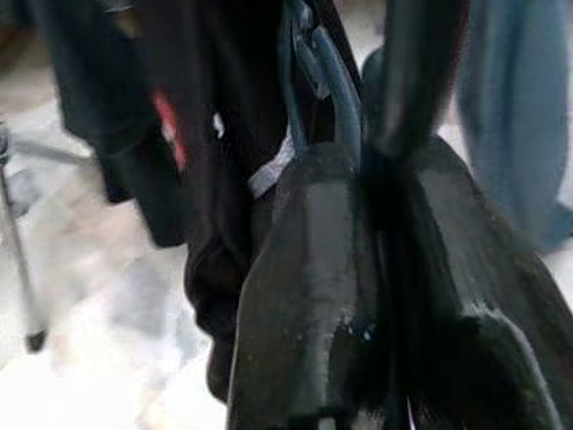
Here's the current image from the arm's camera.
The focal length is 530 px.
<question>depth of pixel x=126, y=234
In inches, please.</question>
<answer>About 42.1 in.</answer>
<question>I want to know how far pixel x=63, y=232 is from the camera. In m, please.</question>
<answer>Estimated at 1.114 m.</answer>
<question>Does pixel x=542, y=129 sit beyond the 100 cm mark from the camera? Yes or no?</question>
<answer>No</answer>
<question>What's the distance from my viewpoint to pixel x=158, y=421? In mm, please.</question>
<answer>Depth: 821 mm.</answer>
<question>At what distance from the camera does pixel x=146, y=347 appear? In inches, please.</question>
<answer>Its depth is about 35.5 in.</answer>
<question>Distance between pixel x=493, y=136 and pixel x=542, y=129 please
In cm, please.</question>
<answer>Looks like 5.5 cm.</answer>
